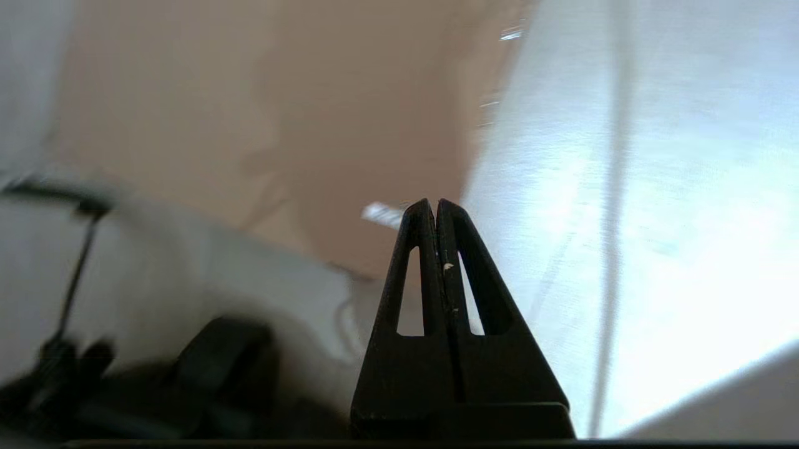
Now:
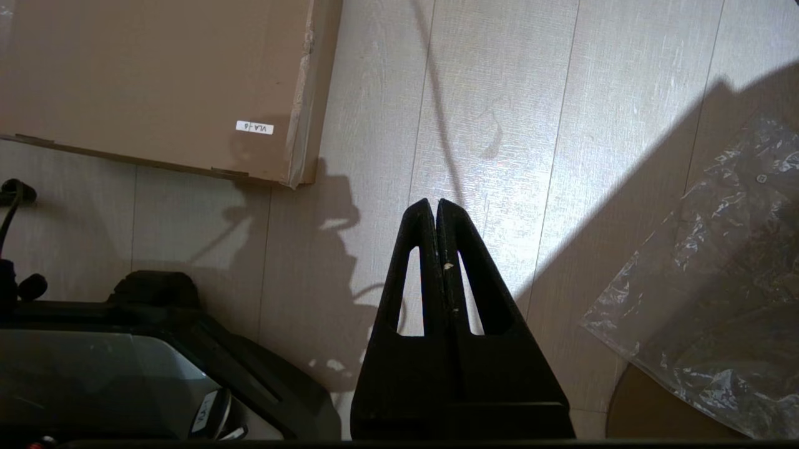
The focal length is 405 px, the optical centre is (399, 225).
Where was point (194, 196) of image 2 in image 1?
hidden
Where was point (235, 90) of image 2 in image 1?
[370, 160]
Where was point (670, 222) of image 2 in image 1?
out of view
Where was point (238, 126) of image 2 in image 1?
[369, 213]
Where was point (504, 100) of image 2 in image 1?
[702, 186]
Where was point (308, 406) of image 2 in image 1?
out of view
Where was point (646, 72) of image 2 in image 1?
out of view
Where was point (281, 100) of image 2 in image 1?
[432, 185]
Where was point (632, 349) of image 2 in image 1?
out of view
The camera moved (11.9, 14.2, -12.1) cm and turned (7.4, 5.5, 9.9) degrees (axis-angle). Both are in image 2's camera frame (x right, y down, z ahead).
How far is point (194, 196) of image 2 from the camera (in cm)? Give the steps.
In image 1: hidden, so can't triangulate
Depth by eye: about 59.0 cm
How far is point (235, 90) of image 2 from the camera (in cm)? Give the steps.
In image 1: (370, 160)
Lens distortion: small
Corrected for the turn = (370, 160) rotated by (-7.4, -5.5, -9.9) degrees = (325, 221)
Parallax in y = 221 - 90 = 131 px
Pixels from centre = 221 - 225 = -4 px
Depth = (focal length * move down - pixels from centre * move ahead) / parallax = (405 * 14.2 - (-4) * (-12.1)) / 131 = (5751 - 48.4) / 131 = 5702.6 / 131 = 43.5 cm
